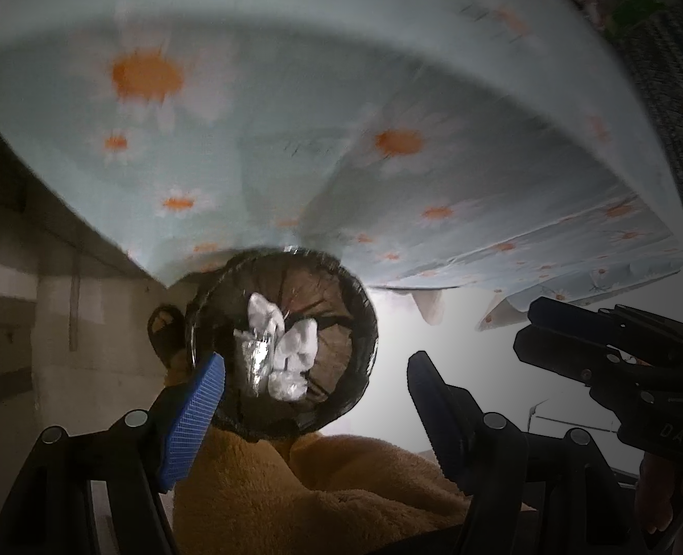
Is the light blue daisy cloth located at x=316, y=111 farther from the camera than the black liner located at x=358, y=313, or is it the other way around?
the black liner
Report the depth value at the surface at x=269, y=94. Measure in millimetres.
roughly 96mm
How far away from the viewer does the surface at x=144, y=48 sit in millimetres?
roughly 61mm
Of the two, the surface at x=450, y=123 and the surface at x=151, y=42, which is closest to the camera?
the surface at x=151, y=42
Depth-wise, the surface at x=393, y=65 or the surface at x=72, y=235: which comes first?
the surface at x=393, y=65
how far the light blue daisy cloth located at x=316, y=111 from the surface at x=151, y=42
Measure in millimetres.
roughly 66mm
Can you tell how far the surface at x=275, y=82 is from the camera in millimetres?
roughly 89mm
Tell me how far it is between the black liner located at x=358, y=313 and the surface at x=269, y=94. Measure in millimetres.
roughly 365mm
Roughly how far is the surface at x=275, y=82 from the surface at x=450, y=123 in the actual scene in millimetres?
roughly 69mm
